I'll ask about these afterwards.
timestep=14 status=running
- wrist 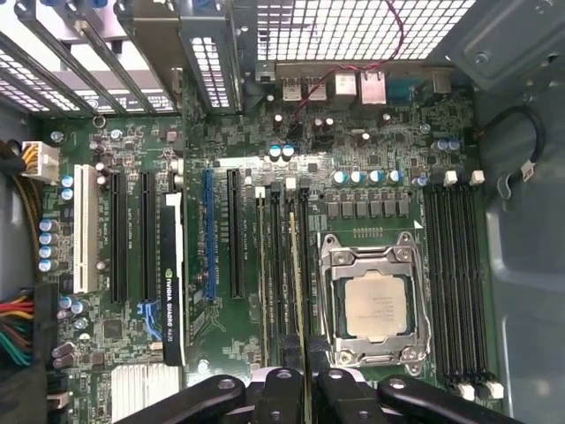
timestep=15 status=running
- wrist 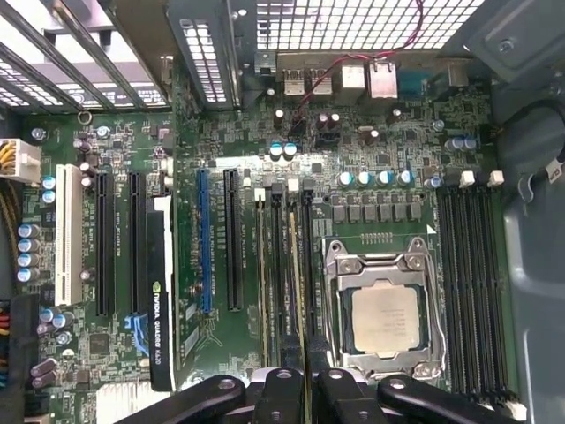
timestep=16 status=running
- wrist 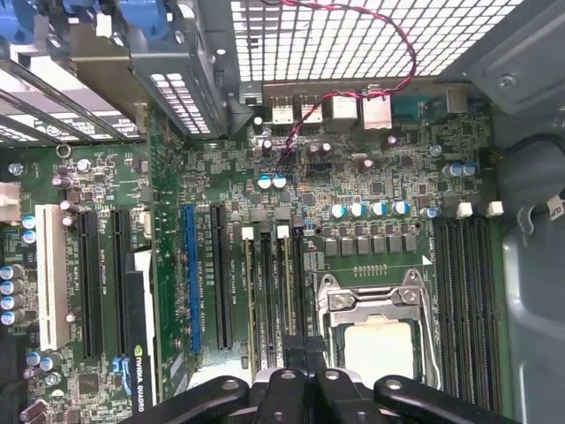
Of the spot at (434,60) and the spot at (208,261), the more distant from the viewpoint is the spot at (208,261).
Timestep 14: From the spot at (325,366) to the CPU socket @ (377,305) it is 0.125 m.
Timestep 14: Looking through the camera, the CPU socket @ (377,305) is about 0.244 m away.
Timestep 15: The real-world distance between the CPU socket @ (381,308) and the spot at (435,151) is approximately 0.115 m.
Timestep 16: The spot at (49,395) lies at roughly 0.215 m from the camera.
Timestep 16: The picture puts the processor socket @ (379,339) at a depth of 0.219 m.
